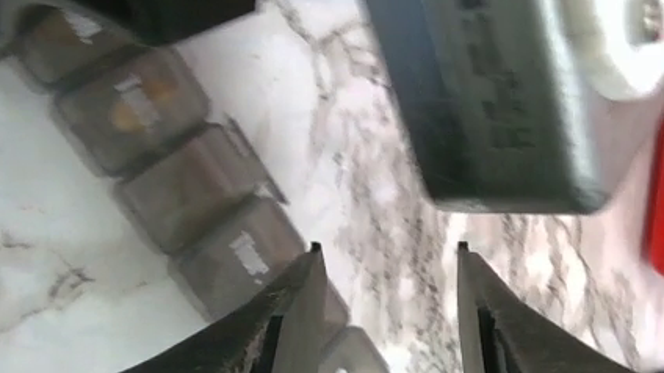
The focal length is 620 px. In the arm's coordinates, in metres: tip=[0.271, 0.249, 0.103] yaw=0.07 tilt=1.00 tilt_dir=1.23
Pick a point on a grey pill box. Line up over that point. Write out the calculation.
Grey pill box: pixel (147, 102)
Where the gripper would land: (288, 250)
Offset right in the picture ≈ -0.045 m
Offset up in the picture ≈ 0.046 m
Picture right, in the arm's axes = (cos(yaw), sin(yaw)) = (cos(0.07), sin(0.07)) = (0.998, 0.070)
Picture up, in the arm's axes = (-sin(yaw), cos(yaw)) = (-0.070, 0.998)
Move = offset right × picture right + offset up × picture up = -0.045 × (0.998, 0.070) + 0.046 × (-0.070, 0.998) = (-0.048, 0.043) m
Goal = tip + move = (0.271, 0.249) + (-0.048, 0.043) = (0.223, 0.292) m
Length of the move = √((-0.048)² + 0.043²) = 0.064 m
Lined up to begin with (within 0.02 m)? 0.064 ≥ 0.02, so no
